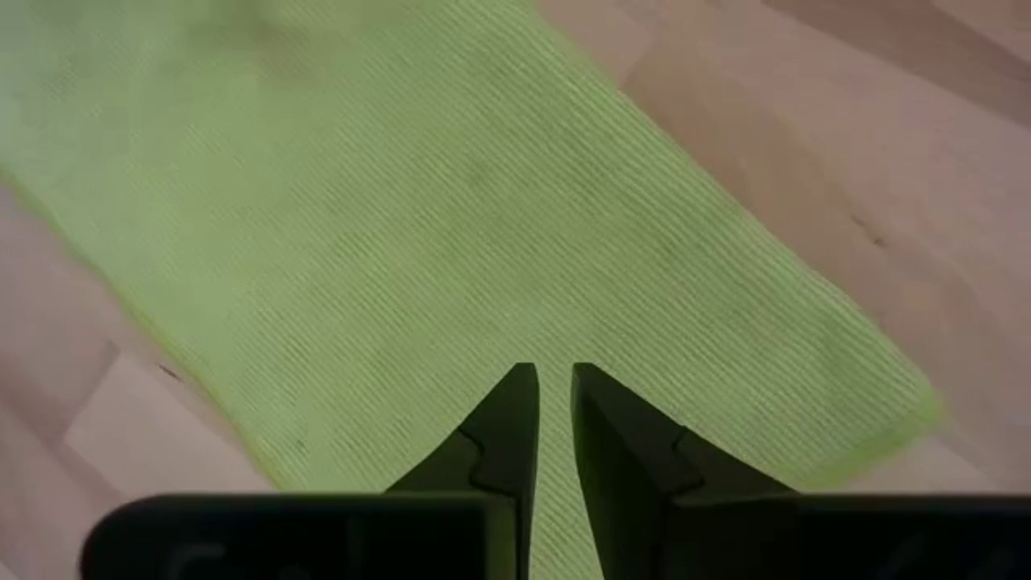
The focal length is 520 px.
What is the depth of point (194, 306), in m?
0.18
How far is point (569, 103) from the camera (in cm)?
15.9
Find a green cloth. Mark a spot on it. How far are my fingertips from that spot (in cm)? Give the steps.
Where the fingertips would meet: pixel (562, 384), depth ≈ 10.9 cm
Green cloth: pixel (360, 186), depth ≈ 16.9 cm
Ahead = object depth - fingertip depth = 16.9 - 10.9 = 6.0 cm
Right of the fingertips ≈ -6.0 cm
Down from the fingertips ≈ -5.4 cm
Distance = √(ahead² + right² + down²) = √(6.0² + (-6.0)² + (-5.4)²) = 10.1 cm
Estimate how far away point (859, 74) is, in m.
0.15
